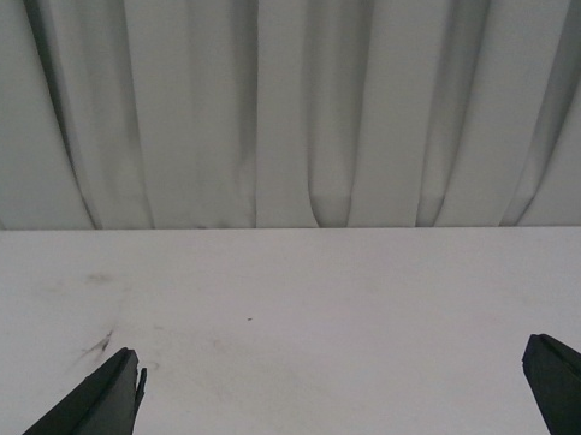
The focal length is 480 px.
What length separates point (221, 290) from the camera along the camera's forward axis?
55.8cm

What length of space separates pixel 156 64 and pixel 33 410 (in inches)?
13.44

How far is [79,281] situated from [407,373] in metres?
0.389

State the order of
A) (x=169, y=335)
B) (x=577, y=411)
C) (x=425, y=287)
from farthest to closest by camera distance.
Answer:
(x=425, y=287) → (x=169, y=335) → (x=577, y=411)

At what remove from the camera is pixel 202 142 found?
0.530 meters

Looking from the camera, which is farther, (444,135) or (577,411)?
(444,135)

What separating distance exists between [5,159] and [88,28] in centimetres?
17.7

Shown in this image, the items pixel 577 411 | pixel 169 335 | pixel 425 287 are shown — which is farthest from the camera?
pixel 425 287

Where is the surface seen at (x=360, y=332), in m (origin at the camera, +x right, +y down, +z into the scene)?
(0.073, 0.121, 0.502)

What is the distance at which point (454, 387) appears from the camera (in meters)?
0.430

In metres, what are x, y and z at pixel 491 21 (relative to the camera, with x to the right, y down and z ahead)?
(0.200, -0.196, 0.494)

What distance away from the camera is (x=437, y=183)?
0.588m

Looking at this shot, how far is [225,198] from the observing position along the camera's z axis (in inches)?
21.48

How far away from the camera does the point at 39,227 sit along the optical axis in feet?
1.777

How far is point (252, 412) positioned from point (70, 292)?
279 mm

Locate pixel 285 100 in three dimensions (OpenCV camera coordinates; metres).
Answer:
(-0.005, -0.121, 0.505)

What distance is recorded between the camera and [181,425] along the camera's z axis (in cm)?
38.3

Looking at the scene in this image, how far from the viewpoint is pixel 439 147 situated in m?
0.578

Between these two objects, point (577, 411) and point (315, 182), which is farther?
point (315, 182)

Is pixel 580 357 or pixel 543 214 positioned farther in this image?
pixel 543 214

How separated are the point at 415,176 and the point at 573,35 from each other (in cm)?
21.4

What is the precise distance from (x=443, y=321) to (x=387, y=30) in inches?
12.33

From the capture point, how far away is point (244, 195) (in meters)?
0.555
